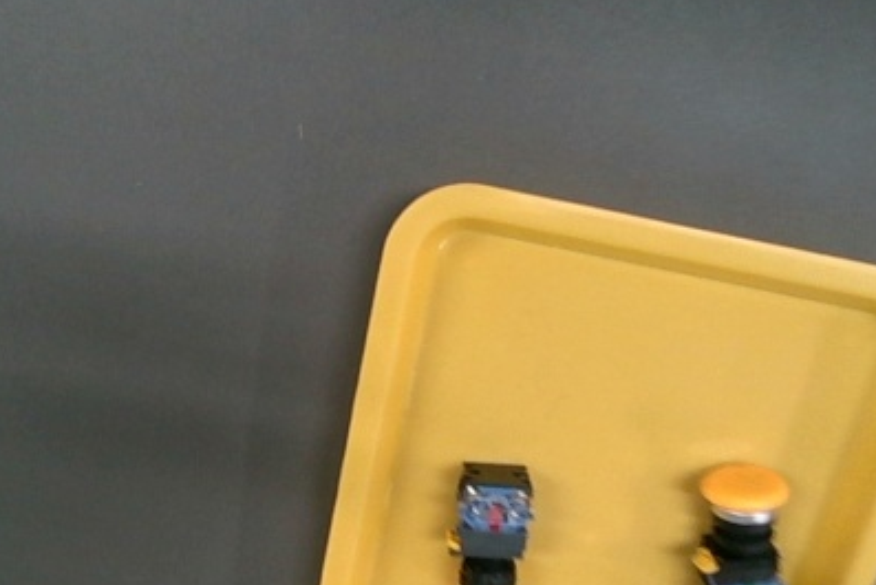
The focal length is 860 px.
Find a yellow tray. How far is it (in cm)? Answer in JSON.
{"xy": [610, 352], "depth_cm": 41.3}
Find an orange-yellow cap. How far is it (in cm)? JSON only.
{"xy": [735, 486], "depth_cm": 40.5}
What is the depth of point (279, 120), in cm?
39.4
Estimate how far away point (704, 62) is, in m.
0.372
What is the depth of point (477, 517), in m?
0.413
